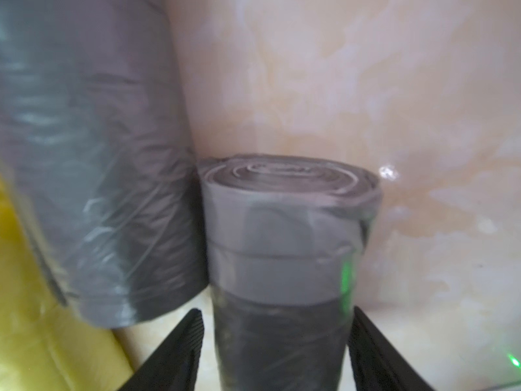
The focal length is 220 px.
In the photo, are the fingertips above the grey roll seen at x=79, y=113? Nope.
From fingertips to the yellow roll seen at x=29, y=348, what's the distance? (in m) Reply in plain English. Estimated at 0.088 metres.
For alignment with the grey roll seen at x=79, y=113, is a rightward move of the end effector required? Nope.
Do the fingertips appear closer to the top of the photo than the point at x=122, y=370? Yep.
